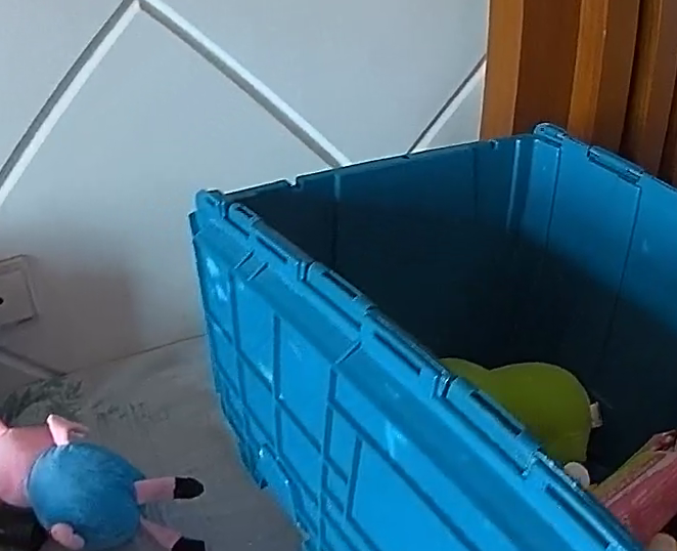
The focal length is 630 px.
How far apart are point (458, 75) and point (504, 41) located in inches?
4.27

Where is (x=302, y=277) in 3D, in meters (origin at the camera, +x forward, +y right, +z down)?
(0.363, -0.021, 0.001)

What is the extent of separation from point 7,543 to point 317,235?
1.317 ft

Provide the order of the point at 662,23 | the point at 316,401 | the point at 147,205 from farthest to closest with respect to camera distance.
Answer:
the point at 662,23 → the point at 147,205 → the point at 316,401

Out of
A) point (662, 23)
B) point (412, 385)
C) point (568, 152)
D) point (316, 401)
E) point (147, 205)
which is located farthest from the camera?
point (662, 23)

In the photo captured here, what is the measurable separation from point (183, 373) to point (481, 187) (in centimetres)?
40.6

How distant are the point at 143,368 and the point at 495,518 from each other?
583 mm

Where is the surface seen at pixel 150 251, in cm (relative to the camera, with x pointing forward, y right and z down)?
(71.6, -21.7, -3.1)

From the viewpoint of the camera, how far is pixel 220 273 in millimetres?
430

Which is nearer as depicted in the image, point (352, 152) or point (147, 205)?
point (147, 205)

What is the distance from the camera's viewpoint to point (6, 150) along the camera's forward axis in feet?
1.87

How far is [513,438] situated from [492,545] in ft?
0.15

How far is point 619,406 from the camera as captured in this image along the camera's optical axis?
616 mm

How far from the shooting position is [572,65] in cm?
79.5

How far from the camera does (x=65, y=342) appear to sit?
702mm

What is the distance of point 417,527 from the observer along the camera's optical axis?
291mm

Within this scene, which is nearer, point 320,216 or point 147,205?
point 320,216

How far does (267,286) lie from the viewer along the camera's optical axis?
0.38 m

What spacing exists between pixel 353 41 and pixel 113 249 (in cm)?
38.1

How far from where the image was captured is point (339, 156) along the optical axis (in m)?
0.81

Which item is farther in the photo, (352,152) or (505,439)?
(352,152)

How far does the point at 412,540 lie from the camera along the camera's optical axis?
0.30 m

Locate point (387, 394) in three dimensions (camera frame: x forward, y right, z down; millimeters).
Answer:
(300, 24, 57)
